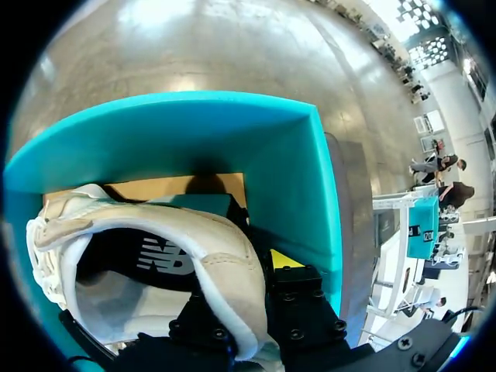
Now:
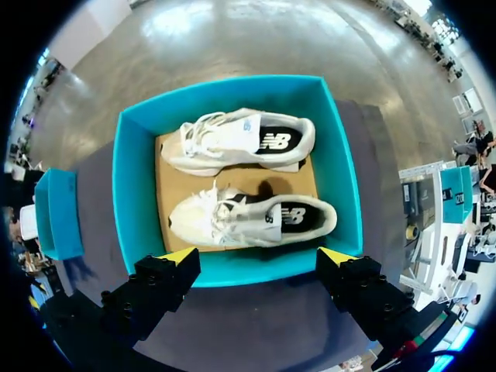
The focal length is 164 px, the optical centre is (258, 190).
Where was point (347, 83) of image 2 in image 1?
[310, 97]
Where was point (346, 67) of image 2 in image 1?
[312, 80]
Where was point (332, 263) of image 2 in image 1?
on the gripper
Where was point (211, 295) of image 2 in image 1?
out of view
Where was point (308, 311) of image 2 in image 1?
out of view
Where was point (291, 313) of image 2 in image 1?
out of view
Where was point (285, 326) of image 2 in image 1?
out of view
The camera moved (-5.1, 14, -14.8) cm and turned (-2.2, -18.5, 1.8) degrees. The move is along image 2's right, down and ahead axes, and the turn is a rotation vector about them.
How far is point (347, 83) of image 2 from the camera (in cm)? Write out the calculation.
In image 1: (310, 97)
Lens distortion: too large to triangulate
Depth by eye: about 127.9 cm
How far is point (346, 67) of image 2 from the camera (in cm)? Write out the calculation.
In image 1: (312, 80)
Lens distortion: too large to triangulate
Depth by eye: about 130.8 cm
